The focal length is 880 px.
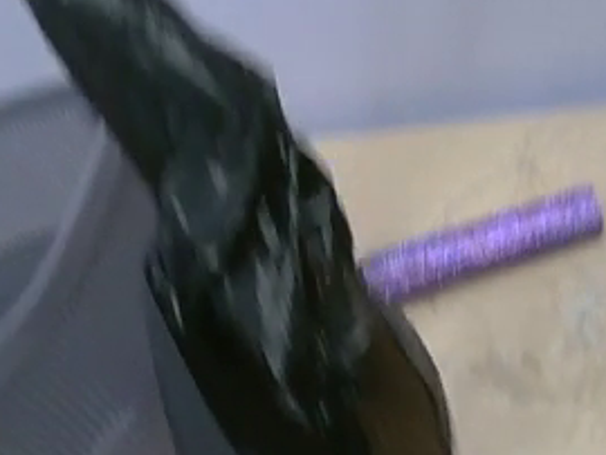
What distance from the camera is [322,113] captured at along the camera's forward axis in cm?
93.4

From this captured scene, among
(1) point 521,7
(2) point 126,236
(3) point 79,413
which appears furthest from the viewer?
(1) point 521,7

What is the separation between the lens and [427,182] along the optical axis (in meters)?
0.81

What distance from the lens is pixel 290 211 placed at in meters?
0.23

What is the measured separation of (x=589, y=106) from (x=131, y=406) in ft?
1.70

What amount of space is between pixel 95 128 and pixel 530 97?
1.446 feet

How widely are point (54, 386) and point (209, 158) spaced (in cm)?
22.7

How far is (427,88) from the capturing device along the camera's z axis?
2.830ft

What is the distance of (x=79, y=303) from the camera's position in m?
0.42

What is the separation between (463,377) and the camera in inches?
24.88

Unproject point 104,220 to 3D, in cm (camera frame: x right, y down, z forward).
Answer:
(-10.1, -0.3, 44.7)

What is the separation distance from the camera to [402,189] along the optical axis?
2.669 feet

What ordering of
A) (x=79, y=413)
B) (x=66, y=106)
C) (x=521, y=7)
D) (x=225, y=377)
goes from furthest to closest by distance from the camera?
(x=521, y=7), (x=66, y=106), (x=79, y=413), (x=225, y=377)

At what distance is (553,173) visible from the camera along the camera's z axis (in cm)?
74.7

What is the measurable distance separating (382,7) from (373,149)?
0.13 metres

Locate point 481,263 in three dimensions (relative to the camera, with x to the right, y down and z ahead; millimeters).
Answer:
(137, 29, 683)

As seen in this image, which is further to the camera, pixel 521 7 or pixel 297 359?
pixel 521 7

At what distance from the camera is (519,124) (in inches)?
31.83

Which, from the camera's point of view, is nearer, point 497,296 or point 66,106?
point 66,106

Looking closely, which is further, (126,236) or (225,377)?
(126,236)

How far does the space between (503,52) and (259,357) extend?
2.113 feet

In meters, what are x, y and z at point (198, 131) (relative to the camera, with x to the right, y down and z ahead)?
(-0.027, -0.024, 0.230)

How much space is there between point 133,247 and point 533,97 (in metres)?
0.48
